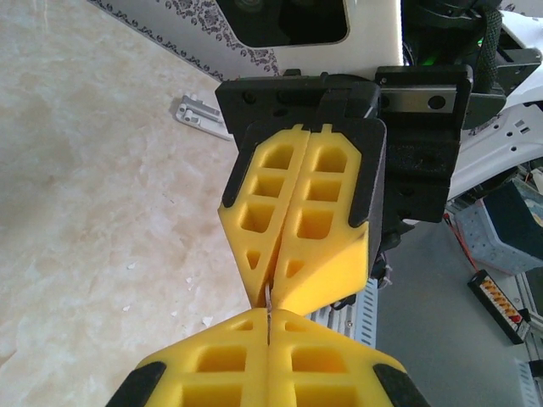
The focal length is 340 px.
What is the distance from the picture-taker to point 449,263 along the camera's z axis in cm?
71.6

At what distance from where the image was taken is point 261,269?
106 millimetres

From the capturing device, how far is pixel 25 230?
378mm

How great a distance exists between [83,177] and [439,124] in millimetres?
442

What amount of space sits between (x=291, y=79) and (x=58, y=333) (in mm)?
353

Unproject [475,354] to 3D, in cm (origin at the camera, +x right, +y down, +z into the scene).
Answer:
(38.2, 27.1, 60.1)

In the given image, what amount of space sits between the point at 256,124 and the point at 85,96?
0.497 meters

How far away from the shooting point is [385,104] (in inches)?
5.30

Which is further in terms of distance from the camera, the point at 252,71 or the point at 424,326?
the point at 252,71

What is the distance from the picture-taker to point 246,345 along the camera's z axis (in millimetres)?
72

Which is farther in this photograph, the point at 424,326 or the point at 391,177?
the point at 424,326

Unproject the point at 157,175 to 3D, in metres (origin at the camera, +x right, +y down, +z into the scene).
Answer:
(-0.162, -0.045, 0.499)

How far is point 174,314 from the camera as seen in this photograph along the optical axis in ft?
1.321

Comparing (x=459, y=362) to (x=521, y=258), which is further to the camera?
(x=521, y=258)

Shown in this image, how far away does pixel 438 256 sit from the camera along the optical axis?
2.333ft

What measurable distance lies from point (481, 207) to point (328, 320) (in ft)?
1.650

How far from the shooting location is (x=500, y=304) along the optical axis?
684 mm

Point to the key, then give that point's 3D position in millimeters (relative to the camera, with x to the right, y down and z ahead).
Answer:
(268, 298), at (1, 29, 105)
